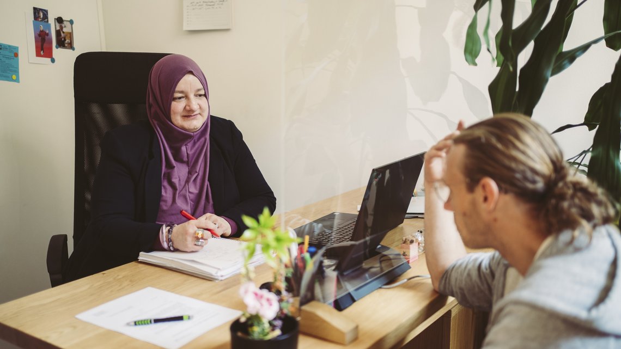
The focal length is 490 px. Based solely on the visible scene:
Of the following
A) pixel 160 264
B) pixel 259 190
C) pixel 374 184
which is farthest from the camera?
pixel 259 190

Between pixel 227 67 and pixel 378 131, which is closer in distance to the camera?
pixel 378 131

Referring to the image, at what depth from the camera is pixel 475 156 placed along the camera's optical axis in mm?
765

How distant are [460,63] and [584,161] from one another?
22.6 inches

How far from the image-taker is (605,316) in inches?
24.4

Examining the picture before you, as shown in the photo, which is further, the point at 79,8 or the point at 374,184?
the point at 79,8

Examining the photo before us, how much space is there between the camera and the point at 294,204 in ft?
4.70

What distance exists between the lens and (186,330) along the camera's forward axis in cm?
88

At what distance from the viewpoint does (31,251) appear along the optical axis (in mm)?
2289

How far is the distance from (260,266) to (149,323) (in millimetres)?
361

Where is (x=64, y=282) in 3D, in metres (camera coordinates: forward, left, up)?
(1.65, 0.84, -0.37)

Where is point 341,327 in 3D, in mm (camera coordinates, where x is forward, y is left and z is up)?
(816, -53, -257)

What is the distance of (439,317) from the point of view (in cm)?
127

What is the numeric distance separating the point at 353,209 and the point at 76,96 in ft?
3.78

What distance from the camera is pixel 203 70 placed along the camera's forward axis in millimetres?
2363

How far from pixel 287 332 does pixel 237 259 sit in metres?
0.53

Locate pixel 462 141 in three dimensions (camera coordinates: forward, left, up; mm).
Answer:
(806, -253, 54)

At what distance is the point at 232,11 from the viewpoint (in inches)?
86.6

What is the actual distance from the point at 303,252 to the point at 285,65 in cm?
60

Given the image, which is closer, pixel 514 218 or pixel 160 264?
pixel 514 218

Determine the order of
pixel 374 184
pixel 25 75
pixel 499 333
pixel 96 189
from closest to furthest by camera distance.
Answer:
pixel 499 333, pixel 374 184, pixel 96 189, pixel 25 75

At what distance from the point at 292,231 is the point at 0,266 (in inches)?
67.4

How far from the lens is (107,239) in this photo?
1.46 m
